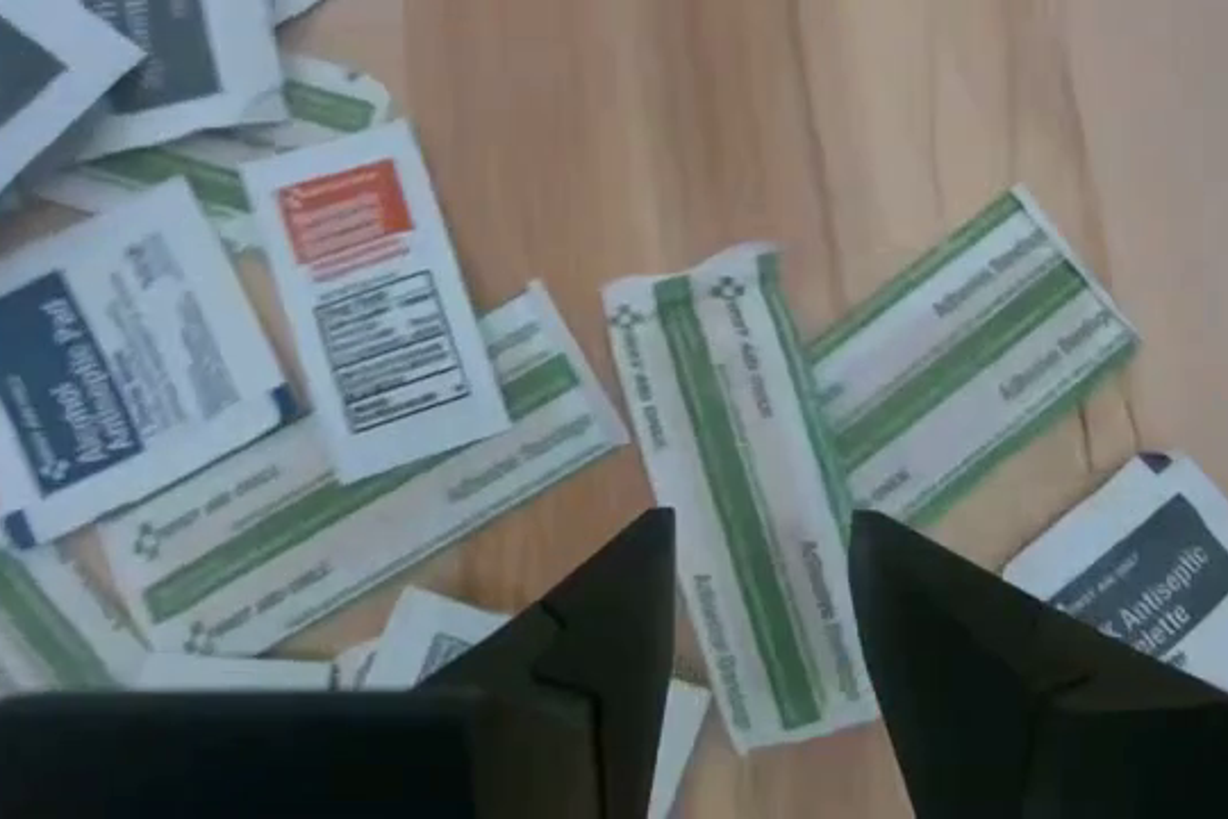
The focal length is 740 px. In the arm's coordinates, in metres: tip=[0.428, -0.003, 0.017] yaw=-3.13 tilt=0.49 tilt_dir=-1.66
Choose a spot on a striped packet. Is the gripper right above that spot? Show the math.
Striped packet: pixel (983, 342)
Spot straight below the gripper: (744, 532)
Offset right in the picture ≈ 0.046 m
Offset up in the picture ≈ 0.036 m
Picture right, in the arm's axes = (cos(yaw), sin(yaw)) = (cos(-3.13), sin(-3.13)) = (-1.000, -0.012)
Picture up, in the arm's axes = (-sin(yaw), cos(yaw)) = (0.012, -1.000)
Move = offset right × picture right + offset up × picture up = 0.046 × (-1.000, -0.012) + 0.036 × (0.012, -1.000) = (-0.046, -0.037) m
Goal = tip + move = (0.428, -0.003) + (-0.046, -0.037) = (0.382, -0.040) m
Distance to move = √((-0.046)² + (-0.037)²) = 0.059 m
Lined up (within 0.02 m)? 0.059 ≥ 0.02, so no
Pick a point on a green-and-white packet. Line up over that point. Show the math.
Green-and-white packet: pixel (742, 465)
Spot straight below the gripper: (744, 532)
Offset right in the picture ≈ -0.001 m
Offset up in the picture ≈ 0.012 m
Picture right, in the arm's axes = (cos(yaw), sin(yaw)) = (cos(-3.13), sin(-3.13)) = (-1.000, -0.012)
Picture up, in the arm's axes = (-sin(yaw), cos(yaw)) = (0.012, -1.000)
Move = offset right × picture right + offset up × picture up = -0.001 × (-1.000, -0.012) + 0.012 × (0.012, -1.000) = (0.001, -0.012) m
Goal = tip + move = (0.428, -0.003) + (0.001, -0.012) = (0.429, -0.015) m
Distance to move = √(0.001² + (-0.012)²) = 0.012 m
Lined up before the move (within 0.02 m)? 0.012 < 0.02, so yes
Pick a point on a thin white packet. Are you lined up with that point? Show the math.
Thin white packet: pixel (130, 385)
Spot straight below the gripper: (744, 532)
Offset right in the picture ≈ -0.110 m
Offset up in the picture ≈ 0.025 m
Picture right, in the arm's axes = (cos(yaw), sin(yaw)) = (cos(-3.13), sin(-3.13)) = (-1.000, -0.012)
Picture up, in the arm's axes = (-sin(yaw), cos(yaw)) = (0.012, -1.000)
Move = offset right × picture right + offset up × picture up = -0.110 × (-1.000, -0.012) + 0.025 × (0.012, -1.000) = (0.110, -0.024) m
Goal = tip + move = (0.428, -0.003) + (0.110, -0.024) = (0.538, -0.027) m
Distance to move = √(0.110² + (-0.024)²) = 0.113 m
Lined up (within 0.02 m)? 0.113 ≥ 0.02, so no
